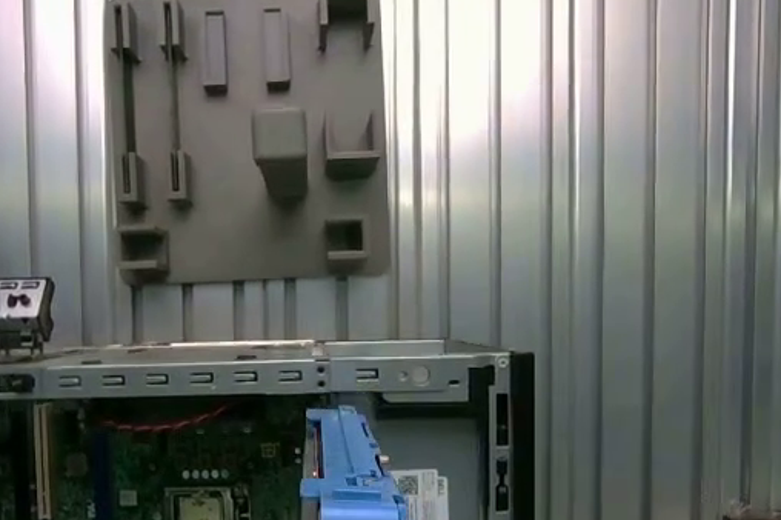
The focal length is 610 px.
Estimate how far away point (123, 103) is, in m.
0.45
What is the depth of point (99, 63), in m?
0.47
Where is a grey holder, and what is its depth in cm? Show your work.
Position in the image: (234, 106)
Endpoints: (111, 138), (383, 124)
Size in the image = √((383 - 111)² + (138 - 124)²) = 272 px
True size ≈ 20.4 cm
Distance from the camera = focal length · true size / size in the image = 610 · 20.4 / 272 = 45.8 cm
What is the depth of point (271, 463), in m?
0.46
